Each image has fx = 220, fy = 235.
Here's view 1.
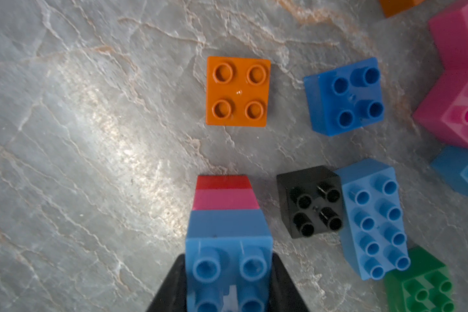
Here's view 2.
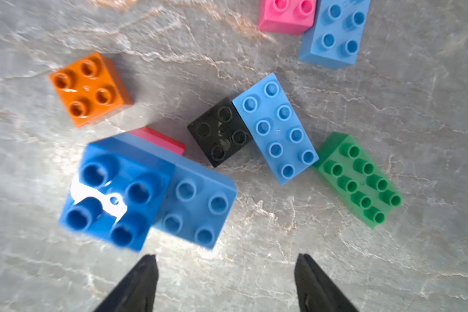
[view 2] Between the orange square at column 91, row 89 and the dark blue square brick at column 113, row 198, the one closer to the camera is the dark blue square brick.
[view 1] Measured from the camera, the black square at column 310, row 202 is 4.7 inches away.
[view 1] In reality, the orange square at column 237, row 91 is 1.2 inches wide.
